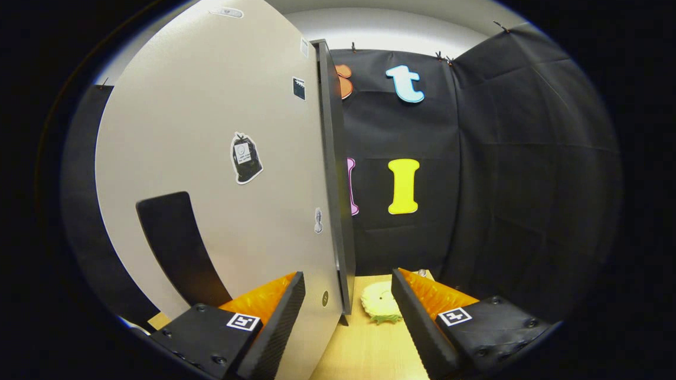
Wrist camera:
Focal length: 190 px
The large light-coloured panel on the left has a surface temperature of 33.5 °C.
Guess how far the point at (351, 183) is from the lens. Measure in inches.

The camera is 34.0 in from the point at (351, 183).

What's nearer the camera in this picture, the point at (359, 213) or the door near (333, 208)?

The door near (333, 208), by the look of it.

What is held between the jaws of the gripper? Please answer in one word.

Nothing

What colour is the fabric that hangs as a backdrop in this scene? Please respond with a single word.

Black

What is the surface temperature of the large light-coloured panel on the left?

33.5 °C

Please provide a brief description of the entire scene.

A wide-angle view shows a two-jawed gripper with orange parts and black-and-white markers above a pale yellow surface. A large, light-coloured panel resembling a door, with several stickers on it, stands on the left, and a frilly pale green and yellow object lies ahead. Black fabric hangs behind, decorated with colourful shapes that include a light blue letter t and a yellow letter I.

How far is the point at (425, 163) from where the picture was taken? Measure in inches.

33.2 in, roughly.

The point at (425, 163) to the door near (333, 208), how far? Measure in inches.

It comes to 25.9 in.

